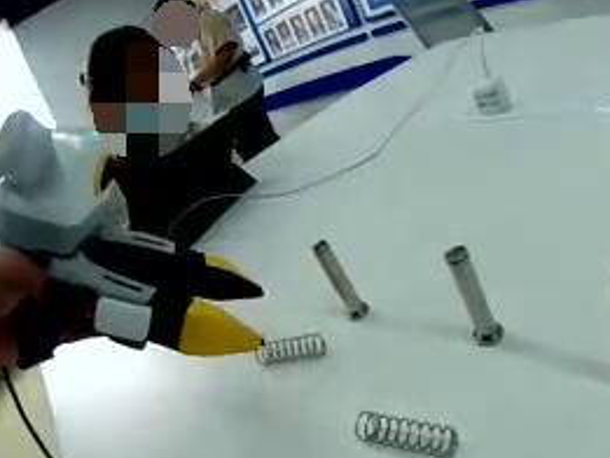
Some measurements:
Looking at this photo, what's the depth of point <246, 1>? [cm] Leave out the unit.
361.7

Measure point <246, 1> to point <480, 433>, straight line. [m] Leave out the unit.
3.954

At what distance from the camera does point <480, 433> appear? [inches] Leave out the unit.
7.8

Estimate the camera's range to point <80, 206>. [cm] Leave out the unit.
25.7

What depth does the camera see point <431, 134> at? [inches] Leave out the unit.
23.0

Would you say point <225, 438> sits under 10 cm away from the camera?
No

